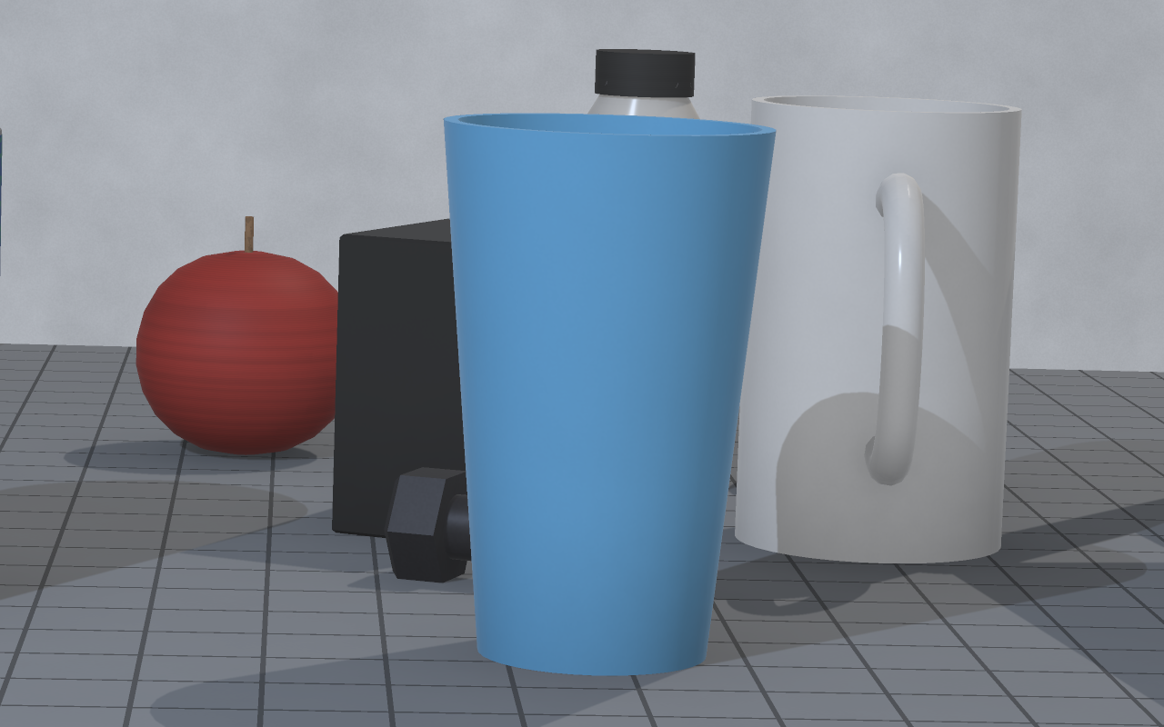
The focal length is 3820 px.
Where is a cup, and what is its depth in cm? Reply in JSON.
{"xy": [601, 375], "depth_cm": 79.0}
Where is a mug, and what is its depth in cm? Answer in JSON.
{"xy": [880, 331], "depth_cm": 94.5}
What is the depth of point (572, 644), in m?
0.803
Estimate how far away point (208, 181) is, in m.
1.538
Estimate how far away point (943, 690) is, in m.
0.801
